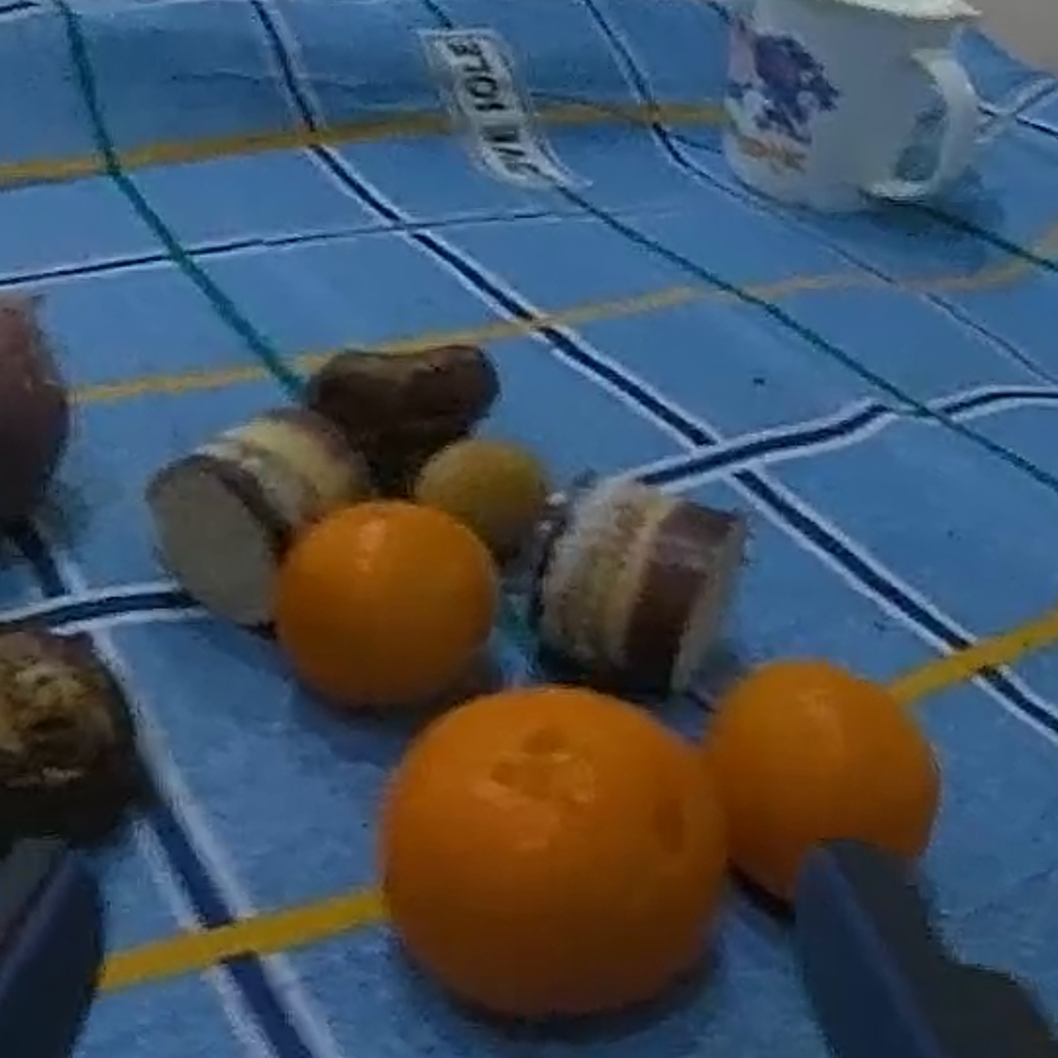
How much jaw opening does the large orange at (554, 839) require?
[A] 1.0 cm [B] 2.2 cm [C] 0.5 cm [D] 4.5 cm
[D]
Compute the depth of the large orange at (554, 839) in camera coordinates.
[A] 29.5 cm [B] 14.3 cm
[B]
